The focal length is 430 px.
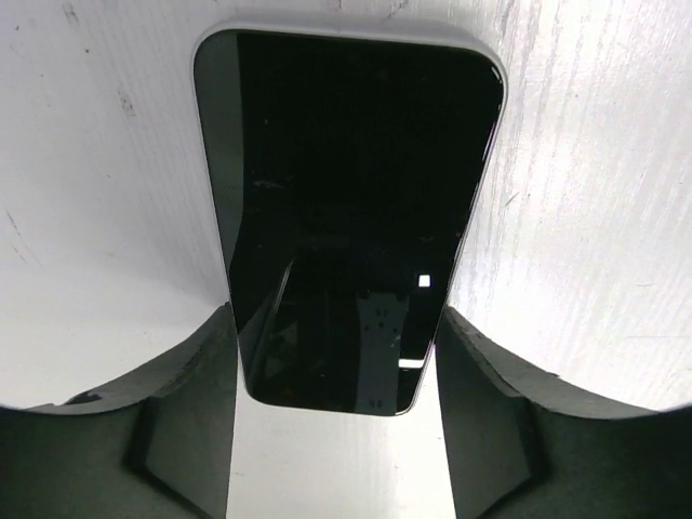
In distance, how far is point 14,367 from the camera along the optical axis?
18.8 cm

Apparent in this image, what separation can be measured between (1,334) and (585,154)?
0.725 feet

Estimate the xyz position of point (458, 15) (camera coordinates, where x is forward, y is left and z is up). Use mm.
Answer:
(91, -24, 54)

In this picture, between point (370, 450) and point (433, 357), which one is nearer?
point (433, 357)

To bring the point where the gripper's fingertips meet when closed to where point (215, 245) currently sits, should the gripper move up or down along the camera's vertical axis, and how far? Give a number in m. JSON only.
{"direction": "up", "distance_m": 0.024}

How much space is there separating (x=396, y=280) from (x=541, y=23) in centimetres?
7.4

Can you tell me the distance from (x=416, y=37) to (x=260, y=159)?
4.6cm

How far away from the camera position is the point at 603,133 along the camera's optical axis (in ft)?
0.349

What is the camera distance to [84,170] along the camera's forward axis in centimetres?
11.8

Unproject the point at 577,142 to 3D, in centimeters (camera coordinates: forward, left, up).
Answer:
(10.8, -5.9, 3.2)

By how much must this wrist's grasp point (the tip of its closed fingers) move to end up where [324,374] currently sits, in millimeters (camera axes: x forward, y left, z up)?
(12, 7, -24)

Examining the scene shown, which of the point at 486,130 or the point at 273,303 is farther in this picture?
the point at 273,303

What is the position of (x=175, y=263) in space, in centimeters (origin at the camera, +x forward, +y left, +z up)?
(13.9, 5.7, 0.1)

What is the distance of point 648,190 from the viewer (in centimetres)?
11.6

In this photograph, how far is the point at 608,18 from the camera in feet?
0.296

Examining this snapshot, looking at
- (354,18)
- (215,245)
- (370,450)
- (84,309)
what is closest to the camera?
(354,18)

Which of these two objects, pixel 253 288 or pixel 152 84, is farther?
pixel 253 288

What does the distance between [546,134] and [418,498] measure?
0.769ft

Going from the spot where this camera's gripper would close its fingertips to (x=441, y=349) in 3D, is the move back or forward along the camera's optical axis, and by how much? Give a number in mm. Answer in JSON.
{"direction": "back", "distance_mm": 48}

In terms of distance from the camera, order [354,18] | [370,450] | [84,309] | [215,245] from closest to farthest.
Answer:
1. [354,18]
2. [215,245]
3. [84,309]
4. [370,450]

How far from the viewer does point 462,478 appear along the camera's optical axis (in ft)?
0.274

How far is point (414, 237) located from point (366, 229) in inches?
0.54

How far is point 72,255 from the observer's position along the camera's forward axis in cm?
14.0

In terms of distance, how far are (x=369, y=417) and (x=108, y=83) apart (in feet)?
0.545

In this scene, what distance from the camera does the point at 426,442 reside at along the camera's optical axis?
0.211 metres

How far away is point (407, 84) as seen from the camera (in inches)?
3.64

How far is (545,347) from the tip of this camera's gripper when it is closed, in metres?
0.079
